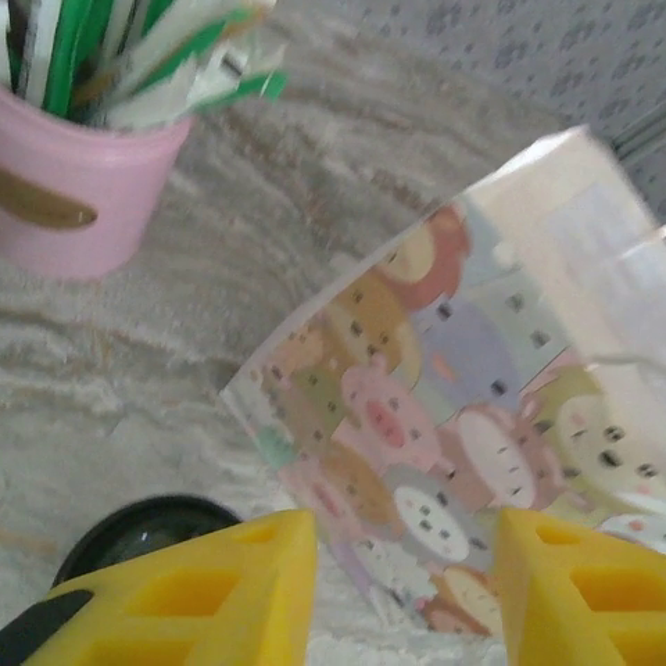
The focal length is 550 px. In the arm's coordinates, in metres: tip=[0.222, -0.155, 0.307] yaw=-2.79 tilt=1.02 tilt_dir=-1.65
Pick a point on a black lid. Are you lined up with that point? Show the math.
Black lid: pixel (156, 523)
Going straight down, the gripper lands at: (120, 573)
Offset right in the picture ~ -0.007 m (as if seen from straight overhead; perspective puts the point's pixel right of the landing spot)
Offset up in the picture ~ 0.018 m
Picture right, in the arm's axes = (cos(yaw), sin(yaw)) = (cos(-2.79), sin(-2.79)) = (-0.939, -0.344)
Picture up, in the arm's axes = (-sin(yaw), cos(yaw)) = (0.344, -0.939)
Move = offset right * picture right + offset up * picture up = -0.007 * (-0.939, -0.344) + 0.018 * (0.344, -0.939) = (0.013, -0.014) m
New position = tip + move = (0.222, -0.155) + (0.013, -0.014) = (0.235, -0.169) m
Length of the move = sqrt(0.013**2 + (-0.014)**2) = 0.019 m
Lined up (within 0.02 m)? 0.019 < 0.02, so yes
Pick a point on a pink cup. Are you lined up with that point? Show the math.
Pink cup: pixel (63, 194)
Going straight down, the gripper lands at: (120, 573)
Offset right in the picture ~ -0.078 m
Offset up in the picture ~ 0.169 m
Picture right, in the arm's axes = (cos(yaw), sin(yaw)) = (cos(-2.79), sin(-2.79)) = (-0.939, -0.344)
Picture up, in the arm's axes = (-sin(yaw), cos(yaw)) = (0.344, -0.939)
Move = offset right * picture right + offset up * picture up = -0.078 * (-0.939, -0.344) + 0.169 * (0.344, -0.939) = (0.131, -0.132) m
New position = tip + move = (0.222, -0.155) + (0.131, -0.132) = (0.353, -0.287) m
Length of the move = sqrt(0.131**2 + (-0.132)**2) = 0.186 m
Lined up (within 0.02 m)? 0.186 >= 0.02, so no
